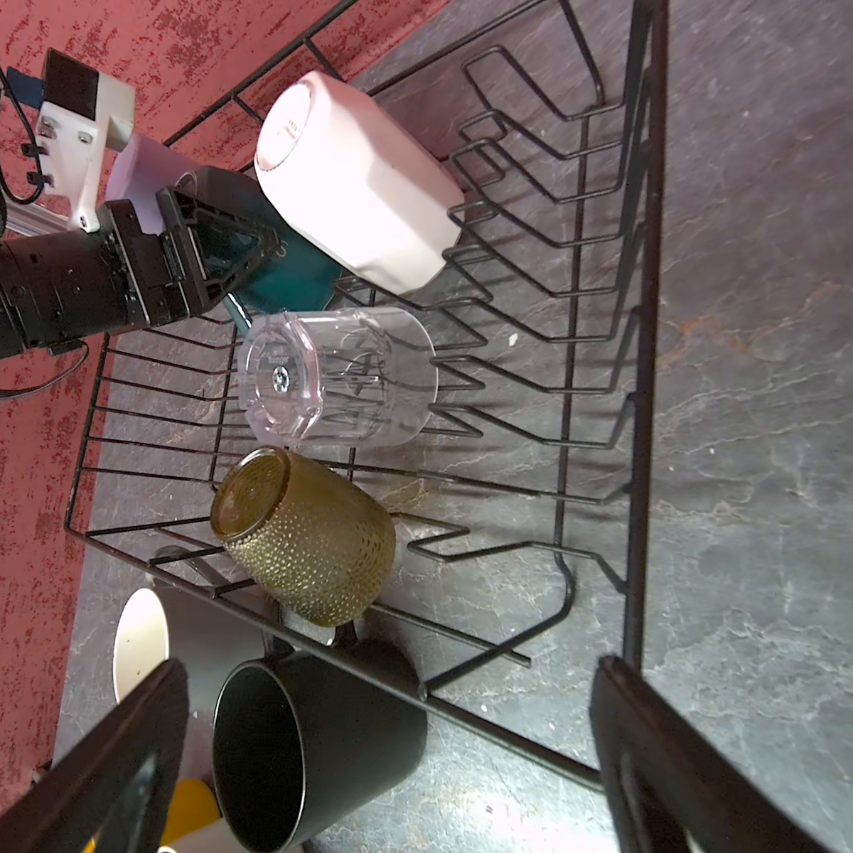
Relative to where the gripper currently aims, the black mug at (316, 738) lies 2.9 centimeters to the left and 14.6 centimeters down.
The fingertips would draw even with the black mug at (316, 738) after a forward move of 7.8 centimeters.
